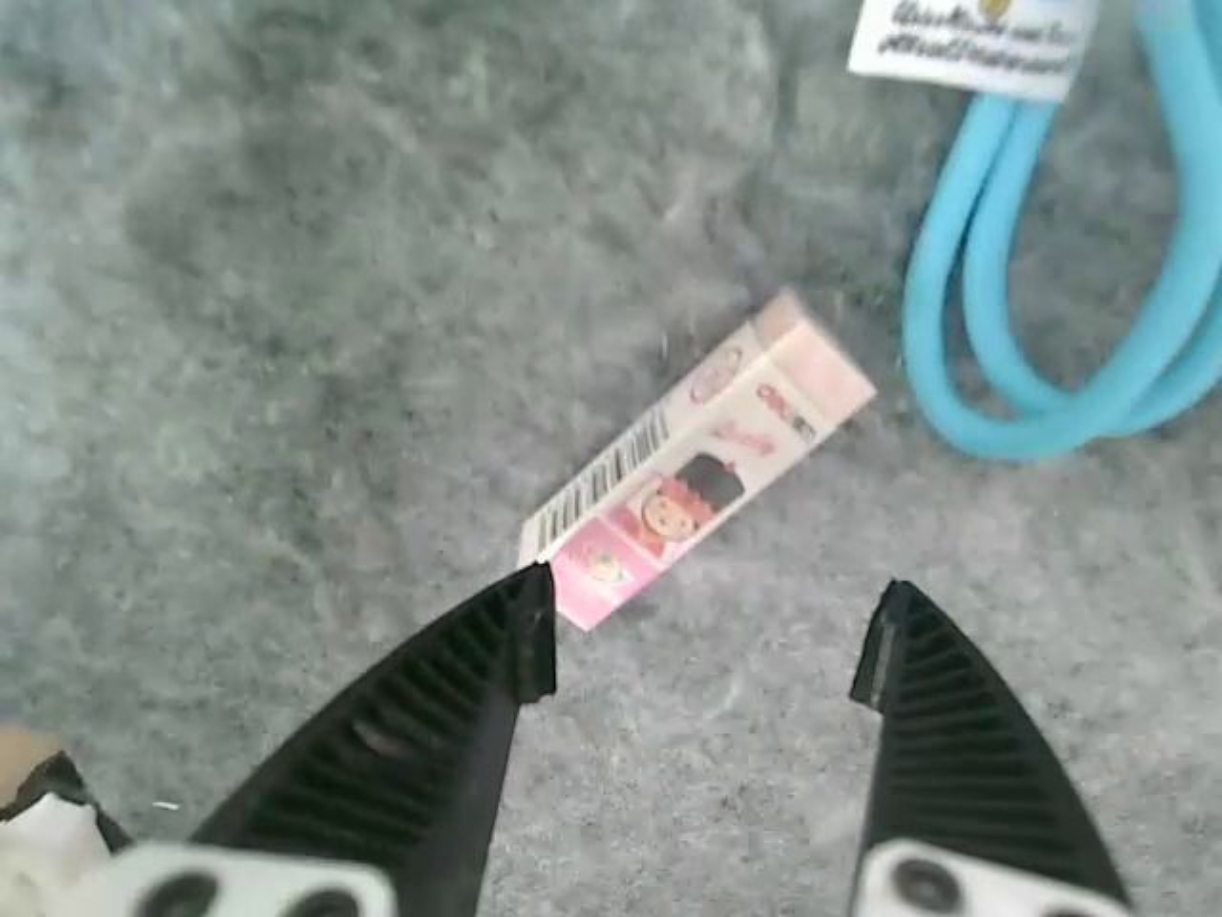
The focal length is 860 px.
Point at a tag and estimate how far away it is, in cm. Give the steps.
Location: (1020, 48)
Edges: (852, 50), (1085, 50)
Span in the image = 1085 - 852 = 233 px
Actual span: about 3.1 cm
Distance from the camera = focal length * actual span / span in the image = 860 * 3.1 / 233 = 11.4 cm
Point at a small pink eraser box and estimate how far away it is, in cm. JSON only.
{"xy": [778, 386], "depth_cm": 11.8}
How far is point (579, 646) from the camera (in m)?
0.158
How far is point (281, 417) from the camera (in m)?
0.139
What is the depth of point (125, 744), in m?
0.170
